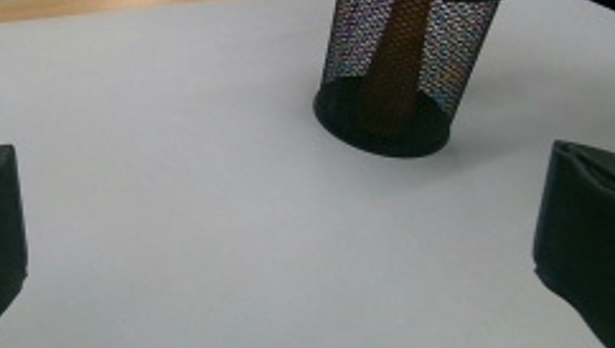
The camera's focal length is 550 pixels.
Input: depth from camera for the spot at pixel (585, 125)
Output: 39.0 cm
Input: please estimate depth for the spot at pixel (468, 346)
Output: 22.5 cm
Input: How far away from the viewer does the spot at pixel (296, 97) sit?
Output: 35.0 cm
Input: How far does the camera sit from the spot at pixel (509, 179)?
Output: 32.3 cm
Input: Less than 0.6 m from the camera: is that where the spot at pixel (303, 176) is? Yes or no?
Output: yes
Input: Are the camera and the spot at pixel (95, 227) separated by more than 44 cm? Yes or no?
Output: no
